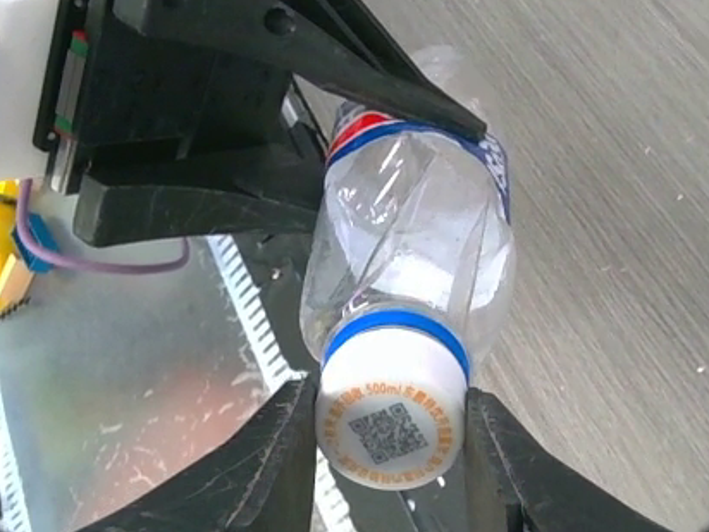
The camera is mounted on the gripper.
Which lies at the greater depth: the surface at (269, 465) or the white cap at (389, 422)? the white cap at (389, 422)
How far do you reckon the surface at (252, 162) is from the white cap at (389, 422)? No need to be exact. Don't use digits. one hundred fifty millimetres
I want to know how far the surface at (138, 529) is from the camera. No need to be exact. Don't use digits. seventy-five millimetres
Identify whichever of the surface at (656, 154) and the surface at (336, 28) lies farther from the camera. the surface at (656, 154)
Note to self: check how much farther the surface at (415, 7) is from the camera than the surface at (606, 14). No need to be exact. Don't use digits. ninety-eight millimetres
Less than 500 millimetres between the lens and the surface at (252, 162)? yep
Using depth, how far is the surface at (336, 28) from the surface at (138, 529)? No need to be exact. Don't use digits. two hundred six millimetres
